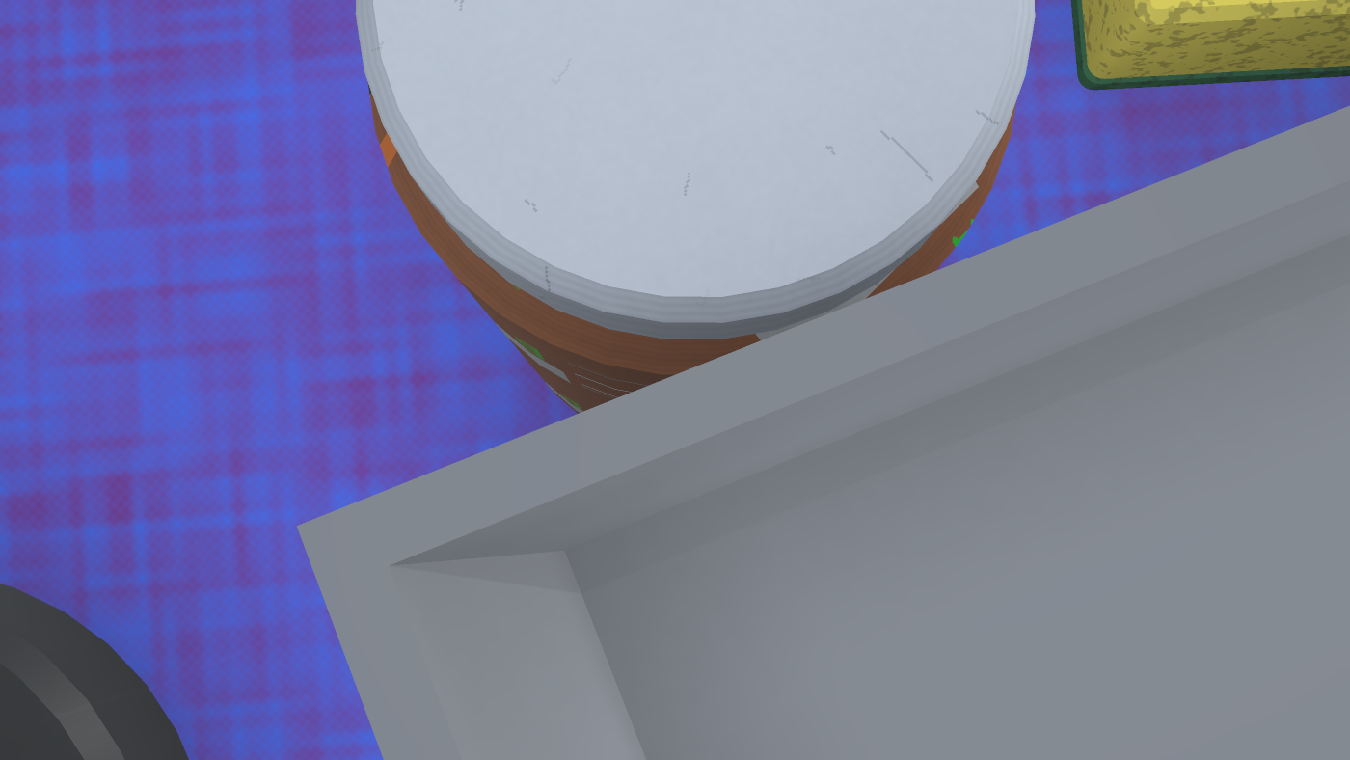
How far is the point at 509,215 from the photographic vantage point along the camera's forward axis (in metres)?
0.132

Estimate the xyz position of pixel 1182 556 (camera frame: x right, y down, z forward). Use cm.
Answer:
(9.3, 3.2, 27.4)

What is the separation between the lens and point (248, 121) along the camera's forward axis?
286 mm

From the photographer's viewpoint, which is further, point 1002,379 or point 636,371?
point 1002,379

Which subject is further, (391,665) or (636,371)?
(636,371)

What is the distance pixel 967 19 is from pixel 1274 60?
0.164 meters

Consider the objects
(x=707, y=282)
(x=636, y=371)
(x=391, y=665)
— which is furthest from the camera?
(x=636, y=371)

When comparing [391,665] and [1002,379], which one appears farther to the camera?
[1002,379]

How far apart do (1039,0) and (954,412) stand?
0.082 m

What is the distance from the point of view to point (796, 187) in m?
0.132

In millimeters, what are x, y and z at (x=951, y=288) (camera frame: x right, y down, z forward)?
(20, -7, 110)

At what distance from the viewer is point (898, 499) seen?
0.275m

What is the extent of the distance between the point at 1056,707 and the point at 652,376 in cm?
15.0

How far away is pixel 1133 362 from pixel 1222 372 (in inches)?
0.65

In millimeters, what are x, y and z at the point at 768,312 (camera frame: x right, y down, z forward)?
(8, -6, 133)

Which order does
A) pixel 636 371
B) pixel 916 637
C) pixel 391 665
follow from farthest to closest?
pixel 916 637, pixel 636 371, pixel 391 665

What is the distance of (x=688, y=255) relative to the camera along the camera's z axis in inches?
5.18

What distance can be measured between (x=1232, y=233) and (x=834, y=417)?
0.054 m

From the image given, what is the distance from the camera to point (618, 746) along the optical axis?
9.00 inches

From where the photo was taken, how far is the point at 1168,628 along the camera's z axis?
273 mm

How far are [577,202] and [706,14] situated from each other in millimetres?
20

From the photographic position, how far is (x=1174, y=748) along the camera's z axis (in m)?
0.270

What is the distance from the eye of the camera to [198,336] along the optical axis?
28.2 centimetres
